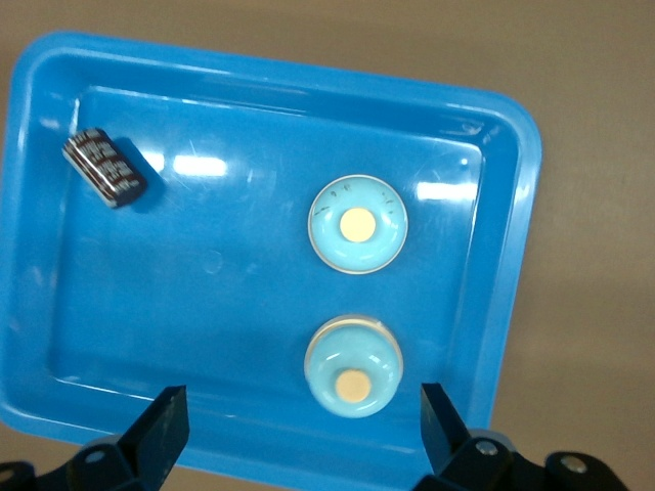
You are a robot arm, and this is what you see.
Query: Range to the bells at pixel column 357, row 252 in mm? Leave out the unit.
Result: 232
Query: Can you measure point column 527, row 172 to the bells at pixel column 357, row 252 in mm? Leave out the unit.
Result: 110
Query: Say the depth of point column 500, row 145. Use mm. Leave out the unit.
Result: 242
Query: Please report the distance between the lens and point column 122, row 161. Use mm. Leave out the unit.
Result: 255
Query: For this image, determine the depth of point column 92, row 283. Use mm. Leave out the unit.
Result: 284
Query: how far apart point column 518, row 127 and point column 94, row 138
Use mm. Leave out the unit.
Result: 261
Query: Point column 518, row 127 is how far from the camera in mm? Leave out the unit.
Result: 229
